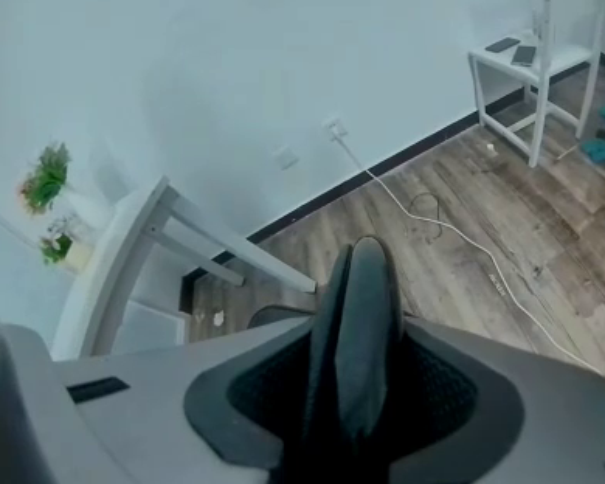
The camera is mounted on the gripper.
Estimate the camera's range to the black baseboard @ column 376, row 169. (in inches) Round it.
44 inches.
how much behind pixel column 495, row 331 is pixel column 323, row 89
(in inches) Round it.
7 inches.
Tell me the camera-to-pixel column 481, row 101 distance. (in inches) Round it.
31 inches.
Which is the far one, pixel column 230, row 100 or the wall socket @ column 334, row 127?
The wall socket @ column 334, row 127.
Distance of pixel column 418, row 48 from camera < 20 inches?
No.
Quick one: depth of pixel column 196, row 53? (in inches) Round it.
25 inches.
